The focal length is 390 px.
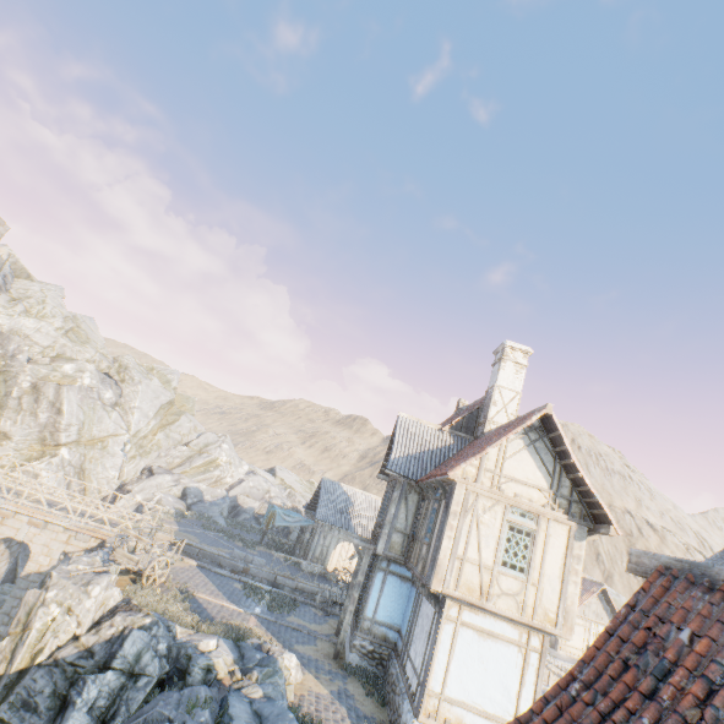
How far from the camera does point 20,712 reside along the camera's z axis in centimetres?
985

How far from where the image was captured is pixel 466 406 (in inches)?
950

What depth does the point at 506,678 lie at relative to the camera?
34.4 ft

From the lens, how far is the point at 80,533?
19.6 m

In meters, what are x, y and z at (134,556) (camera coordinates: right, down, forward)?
(-8.49, 7.31, 14.86)

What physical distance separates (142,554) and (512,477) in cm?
1466

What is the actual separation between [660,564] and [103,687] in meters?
13.0

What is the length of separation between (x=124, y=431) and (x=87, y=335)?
1184cm

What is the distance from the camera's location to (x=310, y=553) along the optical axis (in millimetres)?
28786

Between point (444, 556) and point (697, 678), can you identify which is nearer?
point (697, 678)

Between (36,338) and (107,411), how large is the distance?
866cm

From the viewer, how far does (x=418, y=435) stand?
59.9ft

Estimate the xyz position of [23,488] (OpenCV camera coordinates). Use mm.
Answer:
(-19098, 7178, 22557)

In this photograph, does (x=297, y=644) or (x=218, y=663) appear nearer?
(x=218, y=663)

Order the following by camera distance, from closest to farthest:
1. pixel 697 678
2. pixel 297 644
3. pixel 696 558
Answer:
pixel 697 678, pixel 297 644, pixel 696 558

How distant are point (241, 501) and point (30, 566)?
22.7 meters

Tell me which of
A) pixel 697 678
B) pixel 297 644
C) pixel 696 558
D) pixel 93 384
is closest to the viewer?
pixel 697 678

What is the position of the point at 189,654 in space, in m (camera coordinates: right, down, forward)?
(-4.85, 8.27, 11.21)

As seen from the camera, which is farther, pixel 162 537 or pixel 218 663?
pixel 162 537

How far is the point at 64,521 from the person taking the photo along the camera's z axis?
63.9 feet

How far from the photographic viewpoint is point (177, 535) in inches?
979

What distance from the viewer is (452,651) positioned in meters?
10.6

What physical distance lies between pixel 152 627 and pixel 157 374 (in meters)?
39.0
